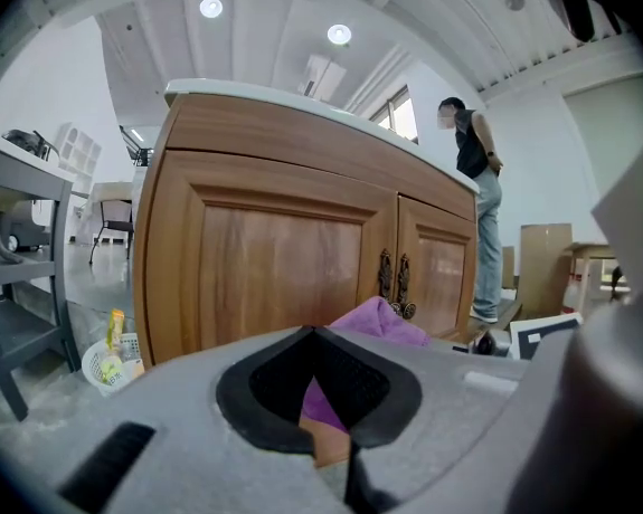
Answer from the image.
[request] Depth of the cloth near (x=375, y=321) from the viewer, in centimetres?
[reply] About 15 cm from the camera.
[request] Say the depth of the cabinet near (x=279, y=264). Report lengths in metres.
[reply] That's 0.16 m.
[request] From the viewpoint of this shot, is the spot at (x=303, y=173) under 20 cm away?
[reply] Yes.
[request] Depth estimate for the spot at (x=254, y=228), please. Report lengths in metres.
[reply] That's 0.15 m.
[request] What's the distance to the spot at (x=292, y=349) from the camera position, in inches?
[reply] Depth: 3 in.
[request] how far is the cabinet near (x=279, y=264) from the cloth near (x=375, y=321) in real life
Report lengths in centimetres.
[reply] approx 11 cm
